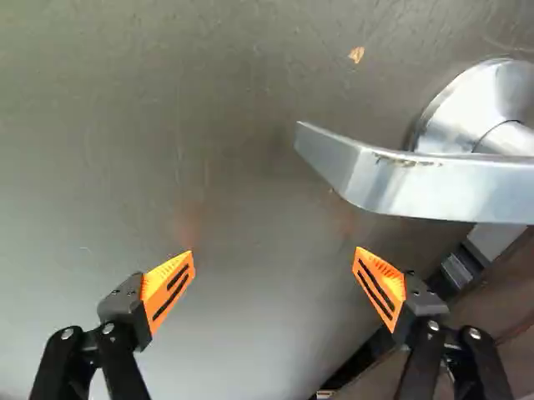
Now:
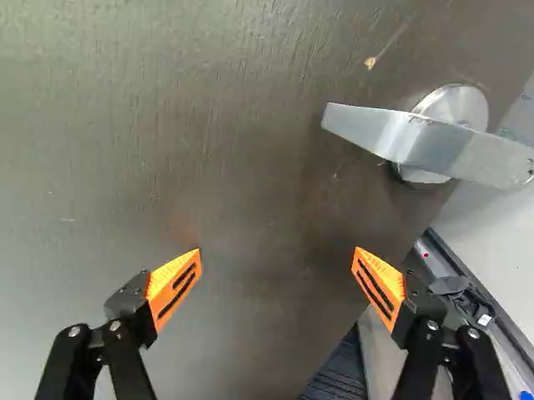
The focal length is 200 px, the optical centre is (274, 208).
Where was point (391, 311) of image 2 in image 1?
on the gripper
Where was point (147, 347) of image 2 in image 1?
on the gripper
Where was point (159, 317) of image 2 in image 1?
on the gripper
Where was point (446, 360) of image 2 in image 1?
on the gripper
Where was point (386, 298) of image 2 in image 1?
on the gripper
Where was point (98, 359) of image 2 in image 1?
on the gripper
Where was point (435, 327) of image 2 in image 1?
on the gripper
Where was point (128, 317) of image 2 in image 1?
on the gripper
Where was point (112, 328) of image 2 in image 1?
on the gripper
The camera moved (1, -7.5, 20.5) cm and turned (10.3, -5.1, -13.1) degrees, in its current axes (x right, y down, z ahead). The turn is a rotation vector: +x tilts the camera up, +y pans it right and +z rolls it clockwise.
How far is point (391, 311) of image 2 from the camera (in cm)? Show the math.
Same point in image 1: it moves with the camera, so can't triangulate
Estimated depth ≈ 12.3 cm
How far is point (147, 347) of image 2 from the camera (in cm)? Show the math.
Same point in image 1: it moves with the camera, so can't triangulate
Estimated depth ≈ 11.7 cm
